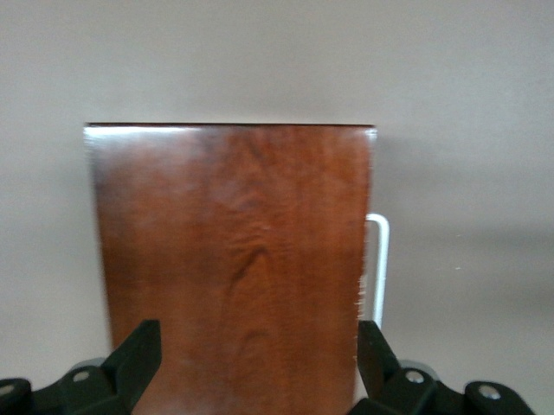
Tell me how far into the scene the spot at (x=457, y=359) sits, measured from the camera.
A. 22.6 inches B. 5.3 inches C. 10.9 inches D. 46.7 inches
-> A
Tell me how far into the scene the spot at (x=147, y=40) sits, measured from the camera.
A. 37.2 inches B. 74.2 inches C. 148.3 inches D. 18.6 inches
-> D
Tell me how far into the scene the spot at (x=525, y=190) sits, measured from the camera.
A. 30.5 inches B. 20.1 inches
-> B
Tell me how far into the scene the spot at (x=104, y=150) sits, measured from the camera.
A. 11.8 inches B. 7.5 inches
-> A
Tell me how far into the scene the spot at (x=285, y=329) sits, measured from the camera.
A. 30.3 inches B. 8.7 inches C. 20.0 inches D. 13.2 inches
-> D
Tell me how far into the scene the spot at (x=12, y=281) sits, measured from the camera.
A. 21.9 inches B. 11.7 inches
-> A
